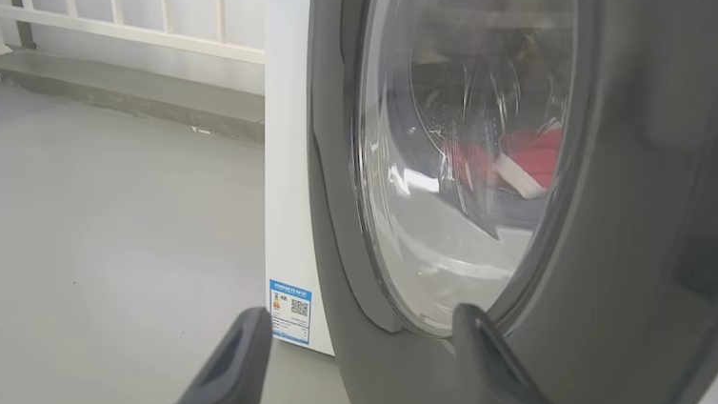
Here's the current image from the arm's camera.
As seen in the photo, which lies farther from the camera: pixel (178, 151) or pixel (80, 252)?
pixel (178, 151)
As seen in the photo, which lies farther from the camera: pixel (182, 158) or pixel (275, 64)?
pixel (182, 158)
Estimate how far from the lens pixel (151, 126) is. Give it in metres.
roughly 1.53 meters
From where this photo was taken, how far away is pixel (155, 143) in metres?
roughly 1.42 meters
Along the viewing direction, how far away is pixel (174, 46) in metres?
roughly 1.44 meters
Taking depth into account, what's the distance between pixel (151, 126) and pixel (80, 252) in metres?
roughly 0.69 meters
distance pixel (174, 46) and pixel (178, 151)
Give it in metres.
roughly 0.31 meters
